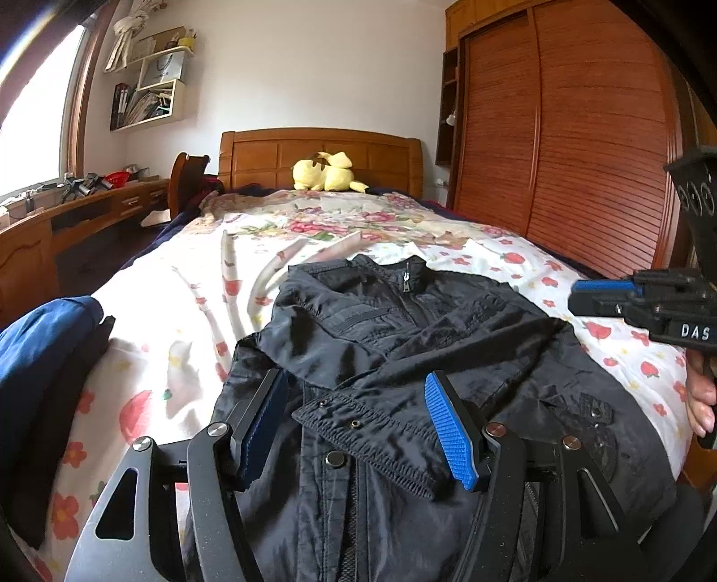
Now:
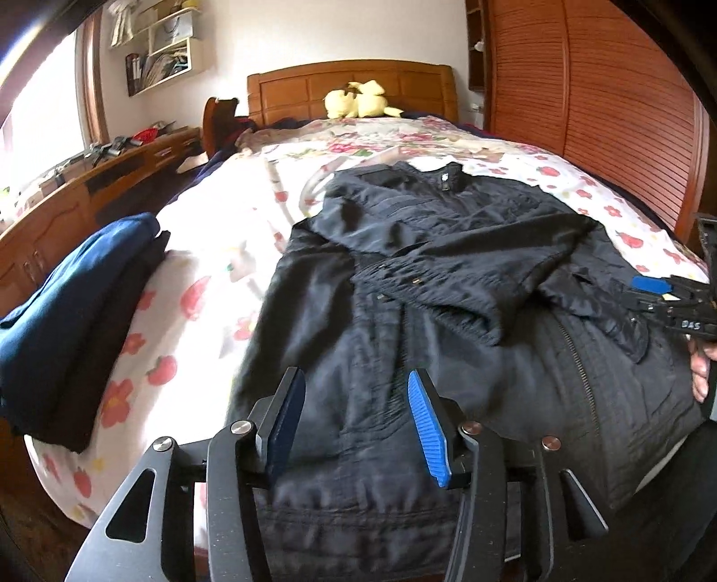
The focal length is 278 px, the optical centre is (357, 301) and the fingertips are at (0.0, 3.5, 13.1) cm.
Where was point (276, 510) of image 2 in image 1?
out of view
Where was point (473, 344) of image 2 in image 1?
[426, 512]
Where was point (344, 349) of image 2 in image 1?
[289, 526]
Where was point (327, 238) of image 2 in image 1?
[274, 362]
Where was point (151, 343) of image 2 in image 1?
[92, 460]
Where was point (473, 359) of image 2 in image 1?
[426, 531]
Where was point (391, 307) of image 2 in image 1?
[340, 476]
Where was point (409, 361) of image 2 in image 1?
[357, 540]
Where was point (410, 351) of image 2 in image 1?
[358, 531]
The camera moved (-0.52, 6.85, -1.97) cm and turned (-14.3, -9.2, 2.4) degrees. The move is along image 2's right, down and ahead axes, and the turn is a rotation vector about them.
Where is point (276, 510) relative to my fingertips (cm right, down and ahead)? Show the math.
Match in image 1: out of view, so can't triangulate
Estimated depth: about 9.8 cm
Right of the camera: about -3.8 cm
Down from the camera: about 9.7 cm
Offset = (right, down, depth) - fingertips = (-3.8, 9.7, 9.8) - (0.0, 3.5, 13.1) = (-3.8, 6.2, -3.3) cm
Between the fingers? no
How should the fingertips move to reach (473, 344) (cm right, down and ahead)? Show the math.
Match in image 1: (426, 512)
Lens distortion: too large to triangulate
Estimated depth: about 16.6 cm
Right of the camera: about 7.4 cm
Down from the camera: about 2.7 cm
Offset = (right, down, depth) - fingertips = (7.4, 2.7, 16.6) - (0.0, 3.5, 13.1) = (7.4, -0.8, 3.5) cm
Between the fingers? no
